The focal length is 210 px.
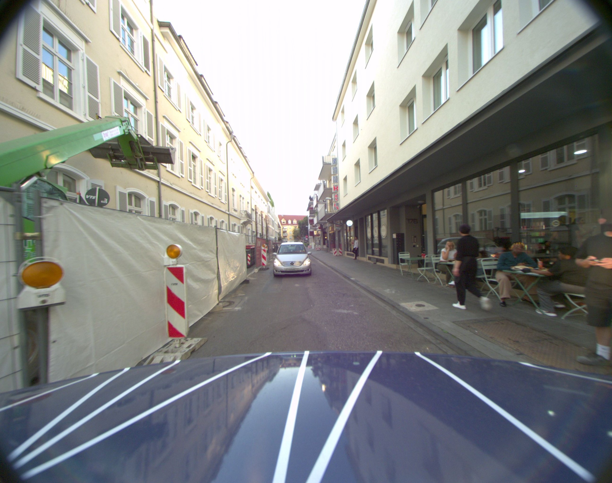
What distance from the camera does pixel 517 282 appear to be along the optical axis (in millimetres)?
4312

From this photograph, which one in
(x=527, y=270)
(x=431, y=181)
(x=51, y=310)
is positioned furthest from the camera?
(x=431, y=181)

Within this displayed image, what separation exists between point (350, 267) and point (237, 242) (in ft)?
25.0

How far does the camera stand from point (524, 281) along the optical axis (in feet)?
13.0

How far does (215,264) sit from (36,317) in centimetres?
354

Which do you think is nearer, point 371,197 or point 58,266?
point 58,266

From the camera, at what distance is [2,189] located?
8.96 feet

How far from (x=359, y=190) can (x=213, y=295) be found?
12.8 metres

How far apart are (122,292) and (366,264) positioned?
42.8ft

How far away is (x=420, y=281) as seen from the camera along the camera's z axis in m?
7.18

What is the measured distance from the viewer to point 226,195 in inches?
856

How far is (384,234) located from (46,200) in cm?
1185

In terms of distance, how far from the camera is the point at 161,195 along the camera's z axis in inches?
436

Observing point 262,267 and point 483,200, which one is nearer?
point 483,200

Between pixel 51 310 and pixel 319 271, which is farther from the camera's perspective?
pixel 319 271

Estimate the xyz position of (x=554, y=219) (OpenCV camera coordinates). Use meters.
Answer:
(8.70, -0.85, 7.57)

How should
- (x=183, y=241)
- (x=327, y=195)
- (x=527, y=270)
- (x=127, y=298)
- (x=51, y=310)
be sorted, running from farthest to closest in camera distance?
1. (x=327, y=195)
2. (x=527, y=270)
3. (x=183, y=241)
4. (x=127, y=298)
5. (x=51, y=310)

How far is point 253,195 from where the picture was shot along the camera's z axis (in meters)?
38.9

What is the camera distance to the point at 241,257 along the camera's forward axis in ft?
24.9

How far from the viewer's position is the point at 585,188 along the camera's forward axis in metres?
12.2

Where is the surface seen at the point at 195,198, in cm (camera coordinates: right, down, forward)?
(-760, -309, 1457)

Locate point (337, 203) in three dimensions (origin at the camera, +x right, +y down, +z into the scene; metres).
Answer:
(3.39, -4.52, 23.96)

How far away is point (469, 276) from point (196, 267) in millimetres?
5095
